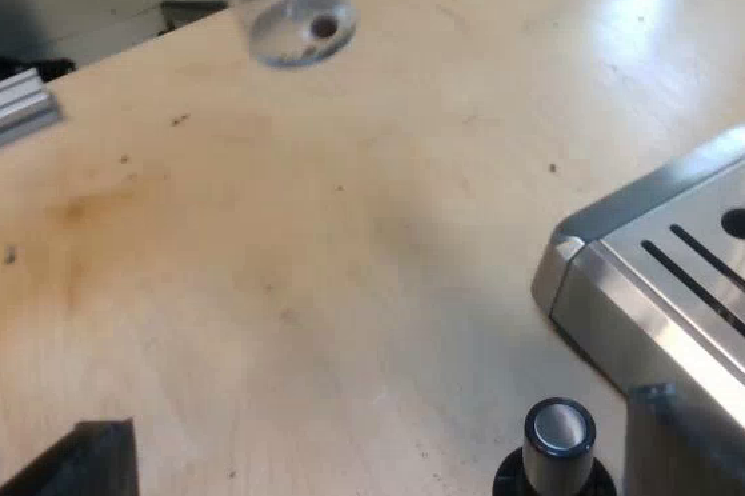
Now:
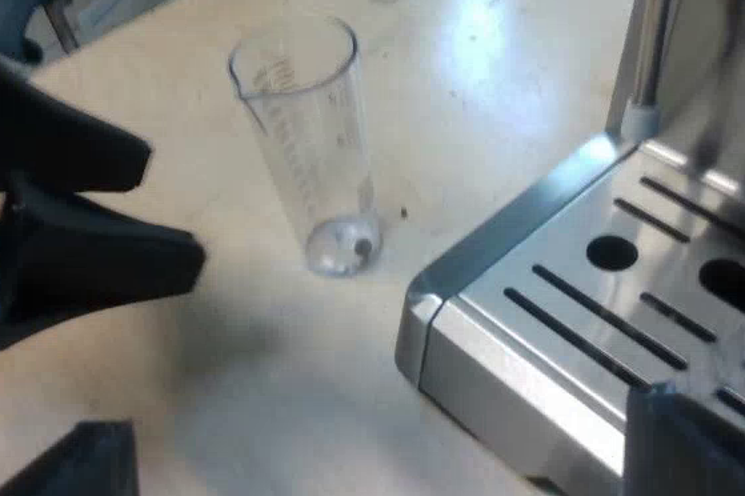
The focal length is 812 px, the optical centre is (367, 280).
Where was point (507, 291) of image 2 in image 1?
[644, 243]
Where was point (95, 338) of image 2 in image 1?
[275, 237]
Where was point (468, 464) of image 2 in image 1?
[582, 387]
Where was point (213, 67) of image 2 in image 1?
[395, 17]
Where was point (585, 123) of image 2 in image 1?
[736, 110]
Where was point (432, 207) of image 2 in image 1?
[580, 167]
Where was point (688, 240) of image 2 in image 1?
out of view
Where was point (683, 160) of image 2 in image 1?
out of view
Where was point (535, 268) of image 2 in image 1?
[672, 227]
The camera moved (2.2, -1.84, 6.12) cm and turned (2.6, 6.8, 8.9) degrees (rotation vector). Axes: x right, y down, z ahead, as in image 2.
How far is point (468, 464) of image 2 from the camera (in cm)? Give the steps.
In image 1: (582, 387)
Lens distortion: small
Without the rotation = (582, 387) rotated by (-2.6, -6.8, -8.9) degrees = (499, 395)
Parallax in y = 395 - 464 = -69 px
Pixels from centre = 395 - 280 = 115 px
Depth = (focal length * move down - pixels from centre * move ahead) / parallax = (812 * (-1.84) - 115 * 6.12) / (-69) = (-1494.08 - 703.8) / (-69) = -2197.88 / (-69) = 31.9 cm
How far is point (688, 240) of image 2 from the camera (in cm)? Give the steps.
In image 1: out of view, so can't triangulate
Depth: about 30.9 cm
